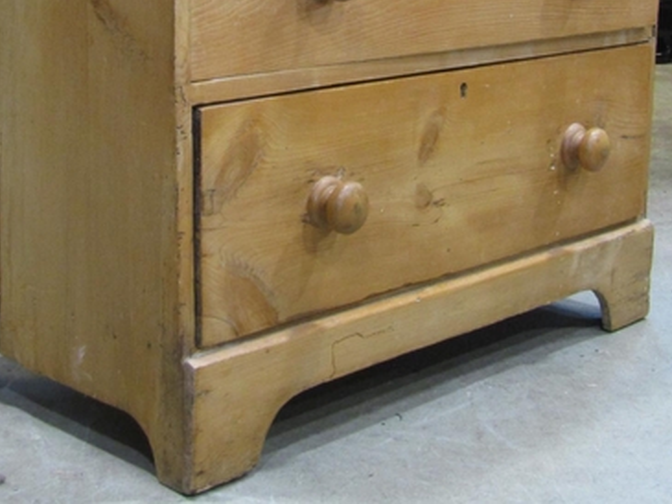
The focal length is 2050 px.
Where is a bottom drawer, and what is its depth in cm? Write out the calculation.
Location: (411, 181)
Endpoints: (201, 240), (647, 114)
Span in the image = √((647 - 201)² + (240 - 114)²) = 463 px
Actual span ≈ 55.8 cm
Depth = focal length · actual span / span in the image = 2050 · 55.8 / 463 = 247.1 cm
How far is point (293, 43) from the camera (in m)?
2.309
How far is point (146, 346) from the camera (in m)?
2.285
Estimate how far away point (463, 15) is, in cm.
251.5
